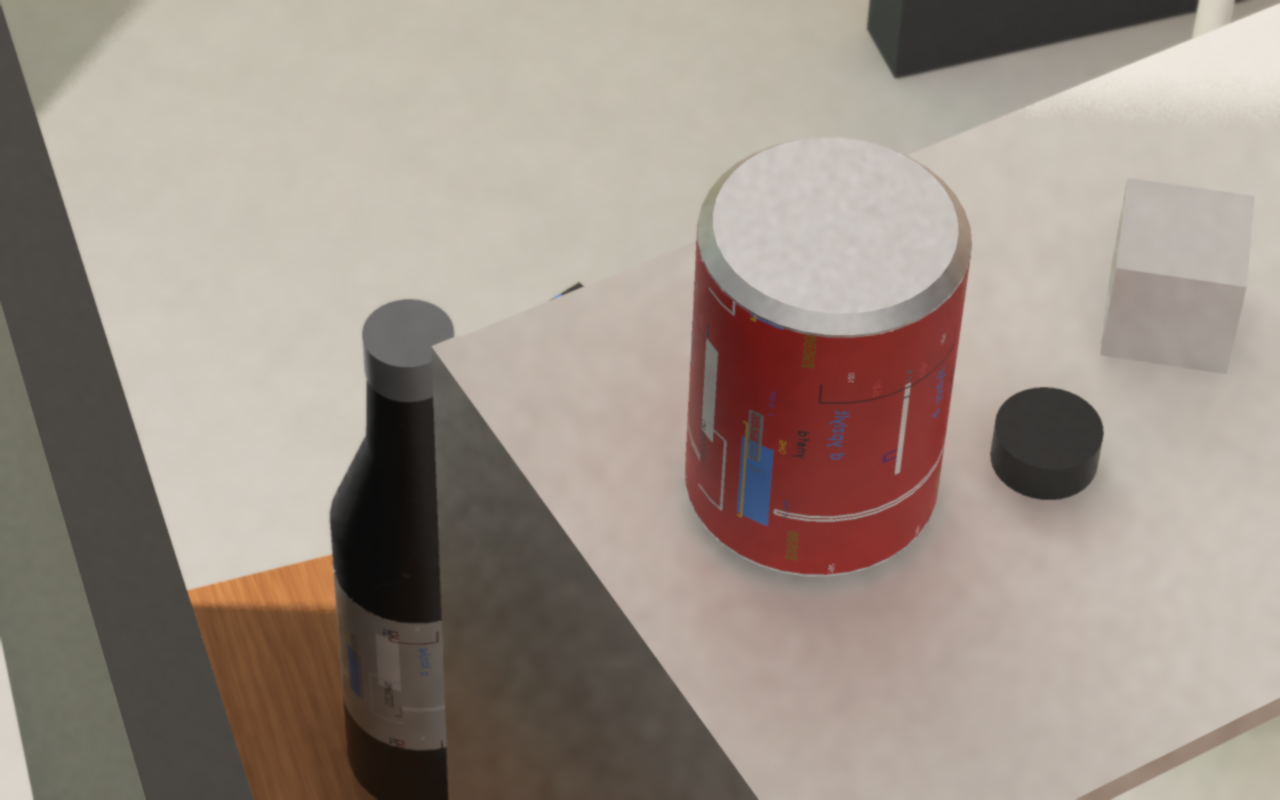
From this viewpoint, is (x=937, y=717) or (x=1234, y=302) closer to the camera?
(x=937, y=717)

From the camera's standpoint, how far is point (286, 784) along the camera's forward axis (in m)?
1.242

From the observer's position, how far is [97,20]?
9.443 ft

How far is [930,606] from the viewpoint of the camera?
94.6 centimetres

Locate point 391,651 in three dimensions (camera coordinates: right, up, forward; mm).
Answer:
(-87, -88, 1162)

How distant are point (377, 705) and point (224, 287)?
4.971 feet

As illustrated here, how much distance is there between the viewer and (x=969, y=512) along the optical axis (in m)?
0.969

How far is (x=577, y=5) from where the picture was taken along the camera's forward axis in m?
2.904

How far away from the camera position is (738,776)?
35.75 inches

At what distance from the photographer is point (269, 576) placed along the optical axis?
1306 millimetres

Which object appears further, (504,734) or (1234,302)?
(504,734)

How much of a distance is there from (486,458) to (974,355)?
0.151 metres

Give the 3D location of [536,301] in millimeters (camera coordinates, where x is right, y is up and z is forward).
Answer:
(-83, 79, 2671)

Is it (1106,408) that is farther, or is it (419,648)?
(419,648)

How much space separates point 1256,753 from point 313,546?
134.0 centimetres

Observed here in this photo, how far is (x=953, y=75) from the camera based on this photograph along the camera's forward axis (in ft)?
9.370

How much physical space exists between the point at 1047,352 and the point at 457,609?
0.707 ft

